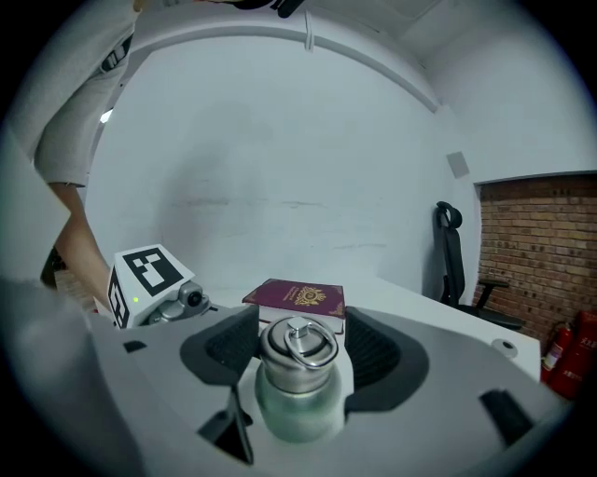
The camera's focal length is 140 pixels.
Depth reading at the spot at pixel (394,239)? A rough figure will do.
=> 24in.
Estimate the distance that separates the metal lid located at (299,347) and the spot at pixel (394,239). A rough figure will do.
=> 28in.
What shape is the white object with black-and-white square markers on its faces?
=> It is shaped like a box or cube.
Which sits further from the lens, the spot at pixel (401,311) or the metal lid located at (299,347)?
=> The spot at pixel (401,311).
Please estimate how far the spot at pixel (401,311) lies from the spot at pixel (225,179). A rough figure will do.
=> 26in.
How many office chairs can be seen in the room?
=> There is one office chair.
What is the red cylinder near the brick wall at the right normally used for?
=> Putting out fires
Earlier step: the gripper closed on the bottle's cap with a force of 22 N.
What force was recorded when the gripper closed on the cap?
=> 22 N
